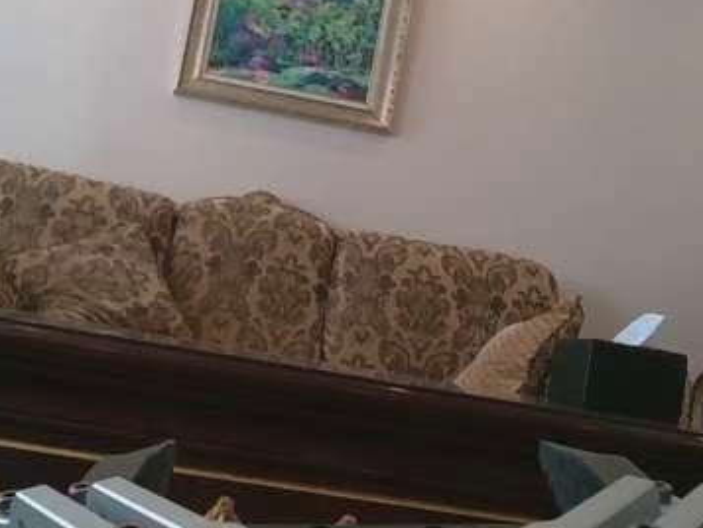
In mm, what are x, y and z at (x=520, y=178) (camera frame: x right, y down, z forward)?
(642, -326, 2969)

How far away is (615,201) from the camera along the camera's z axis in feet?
9.860

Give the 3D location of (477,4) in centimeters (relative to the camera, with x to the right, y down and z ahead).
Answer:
(48.6, -100.4, 302.3)

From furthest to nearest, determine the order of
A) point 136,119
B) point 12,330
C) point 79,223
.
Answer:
point 136,119 → point 79,223 → point 12,330

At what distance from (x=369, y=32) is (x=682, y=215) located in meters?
1.401

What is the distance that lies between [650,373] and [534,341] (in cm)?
118.3

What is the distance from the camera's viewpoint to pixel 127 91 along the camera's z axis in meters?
2.812

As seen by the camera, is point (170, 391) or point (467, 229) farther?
point (467, 229)

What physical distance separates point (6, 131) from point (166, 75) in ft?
1.995

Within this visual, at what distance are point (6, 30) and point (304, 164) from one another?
46.93 inches

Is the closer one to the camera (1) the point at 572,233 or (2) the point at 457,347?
(2) the point at 457,347

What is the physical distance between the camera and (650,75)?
3083mm

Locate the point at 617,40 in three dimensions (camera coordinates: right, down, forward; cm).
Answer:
(104.4, -88.0, 308.2)

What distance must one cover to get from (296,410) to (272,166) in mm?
2245

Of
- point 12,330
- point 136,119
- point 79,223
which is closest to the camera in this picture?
point 12,330

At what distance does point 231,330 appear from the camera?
241.8cm

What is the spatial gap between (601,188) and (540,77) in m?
0.487

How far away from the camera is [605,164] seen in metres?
3.018

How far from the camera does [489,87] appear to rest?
2.993 metres

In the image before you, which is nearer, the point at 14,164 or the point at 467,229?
the point at 14,164

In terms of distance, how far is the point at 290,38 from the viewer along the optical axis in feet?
9.528

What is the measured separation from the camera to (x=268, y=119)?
113.08 inches

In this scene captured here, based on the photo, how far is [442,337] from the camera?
2492 millimetres
